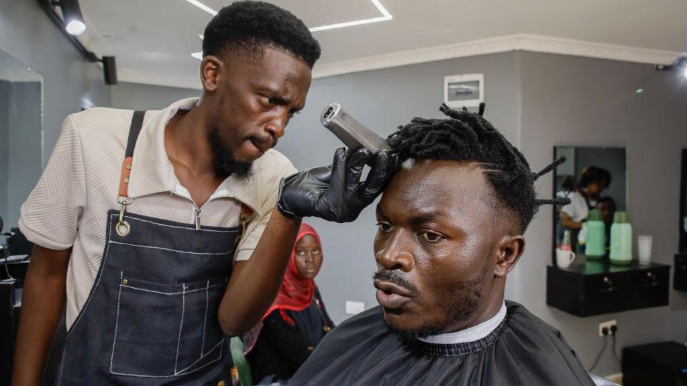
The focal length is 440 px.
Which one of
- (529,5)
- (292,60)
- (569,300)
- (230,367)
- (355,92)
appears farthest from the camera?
(355,92)

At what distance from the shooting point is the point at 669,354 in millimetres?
3377

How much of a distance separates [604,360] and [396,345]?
3.34 metres

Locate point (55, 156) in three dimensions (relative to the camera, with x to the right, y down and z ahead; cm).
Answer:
(-69, -9, 105)

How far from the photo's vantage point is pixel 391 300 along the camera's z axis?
86cm

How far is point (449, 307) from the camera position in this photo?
0.86m

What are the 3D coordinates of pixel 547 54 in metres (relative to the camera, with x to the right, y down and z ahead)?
(1.53, -1.04, 3.26)

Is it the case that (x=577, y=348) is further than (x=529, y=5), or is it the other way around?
(x=577, y=348)

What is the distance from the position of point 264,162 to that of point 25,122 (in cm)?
177

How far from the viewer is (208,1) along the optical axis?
2.72 meters

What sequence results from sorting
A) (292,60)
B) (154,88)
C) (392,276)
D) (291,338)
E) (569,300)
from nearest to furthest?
(392,276) < (292,60) < (291,338) < (569,300) < (154,88)

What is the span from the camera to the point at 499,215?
879 mm

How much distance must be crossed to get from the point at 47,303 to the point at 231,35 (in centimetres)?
81

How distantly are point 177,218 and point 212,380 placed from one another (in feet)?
1.50

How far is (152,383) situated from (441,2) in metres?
2.50

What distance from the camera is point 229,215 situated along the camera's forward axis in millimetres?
1169

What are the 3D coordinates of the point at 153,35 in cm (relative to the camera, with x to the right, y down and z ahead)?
(-150, -125, 347)

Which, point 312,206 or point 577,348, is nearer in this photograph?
point 312,206

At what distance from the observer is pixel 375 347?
3.55 ft

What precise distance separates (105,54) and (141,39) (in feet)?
2.16

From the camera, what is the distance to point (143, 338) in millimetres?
1062

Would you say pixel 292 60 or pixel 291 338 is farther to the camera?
pixel 291 338

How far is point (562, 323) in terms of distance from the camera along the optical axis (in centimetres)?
339
